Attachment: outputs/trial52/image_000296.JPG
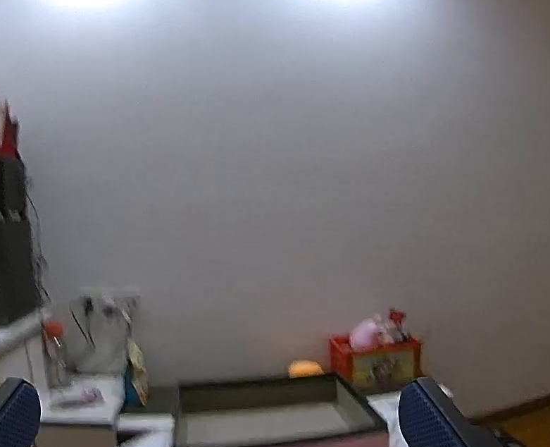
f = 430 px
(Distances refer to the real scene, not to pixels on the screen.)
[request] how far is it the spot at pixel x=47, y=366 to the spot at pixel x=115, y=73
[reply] I get 1.15 m.
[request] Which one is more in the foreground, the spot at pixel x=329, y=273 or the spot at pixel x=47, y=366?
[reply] The spot at pixel x=47, y=366 is closer to the camera.
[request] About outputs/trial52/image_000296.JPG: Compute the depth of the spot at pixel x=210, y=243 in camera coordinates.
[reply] Depth: 1.60 m.
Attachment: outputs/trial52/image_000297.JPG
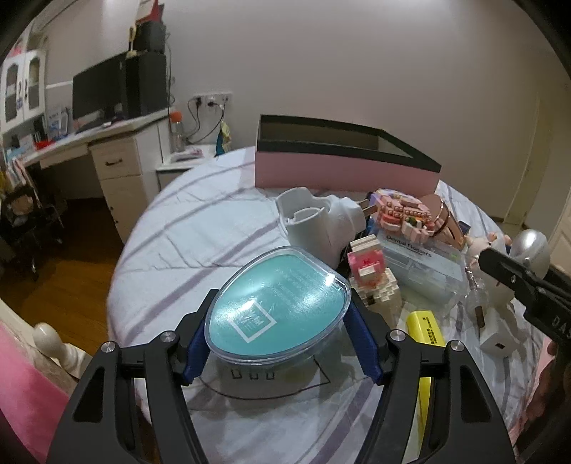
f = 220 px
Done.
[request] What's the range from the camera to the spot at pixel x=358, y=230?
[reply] Somewhere near 0.14 m.
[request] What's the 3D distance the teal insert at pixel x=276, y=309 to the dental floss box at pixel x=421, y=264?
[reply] They're about 0.10 m apart.
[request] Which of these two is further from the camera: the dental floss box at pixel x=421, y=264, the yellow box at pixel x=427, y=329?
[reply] Farther: the dental floss box
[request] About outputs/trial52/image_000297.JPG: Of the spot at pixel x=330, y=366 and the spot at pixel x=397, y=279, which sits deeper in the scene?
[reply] The spot at pixel x=397, y=279, it's more distant.
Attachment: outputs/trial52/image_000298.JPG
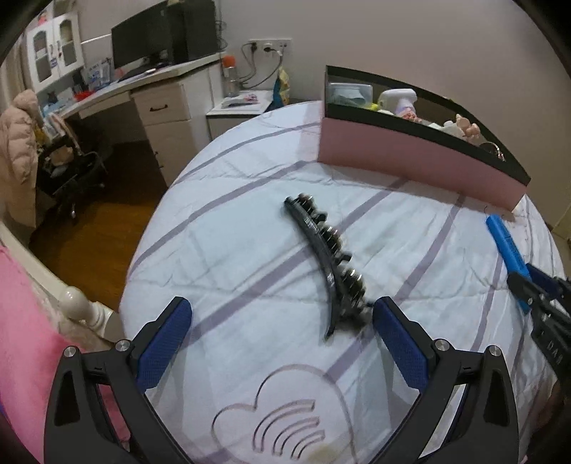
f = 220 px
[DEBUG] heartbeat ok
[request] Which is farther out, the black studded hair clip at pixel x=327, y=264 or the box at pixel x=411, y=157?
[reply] It's the box.
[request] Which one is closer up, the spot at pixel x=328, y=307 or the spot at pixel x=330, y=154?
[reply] The spot at pixel x=328, y=307, by the look of it.
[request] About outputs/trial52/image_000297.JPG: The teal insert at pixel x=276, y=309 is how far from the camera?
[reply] Approximately 0.09 m.
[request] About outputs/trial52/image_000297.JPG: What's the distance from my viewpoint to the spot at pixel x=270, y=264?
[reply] 0.11 m.
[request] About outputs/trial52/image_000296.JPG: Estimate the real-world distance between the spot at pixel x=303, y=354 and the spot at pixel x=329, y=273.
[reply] approx 0.34 m
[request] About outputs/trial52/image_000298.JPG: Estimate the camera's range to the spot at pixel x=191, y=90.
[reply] I'd estimate 0.75 m.
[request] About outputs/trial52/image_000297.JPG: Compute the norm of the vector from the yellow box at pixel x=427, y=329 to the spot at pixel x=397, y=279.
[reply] approx 0.04 m
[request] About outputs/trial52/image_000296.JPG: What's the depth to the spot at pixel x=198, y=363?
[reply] Close to 1.58 m.
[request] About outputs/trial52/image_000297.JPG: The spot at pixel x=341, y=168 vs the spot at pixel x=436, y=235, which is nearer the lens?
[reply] The spot at pixel x=436, y=235 is the nearer one.
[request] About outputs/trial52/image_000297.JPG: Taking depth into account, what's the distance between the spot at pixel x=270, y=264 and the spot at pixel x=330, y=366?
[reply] That's roughly 0.06 m.
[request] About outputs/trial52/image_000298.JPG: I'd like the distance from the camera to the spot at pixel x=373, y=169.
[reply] I'd say 0.18 m.
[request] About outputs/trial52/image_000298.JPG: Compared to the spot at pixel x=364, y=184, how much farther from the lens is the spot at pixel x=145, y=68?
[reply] It's 0.67 m deeper.
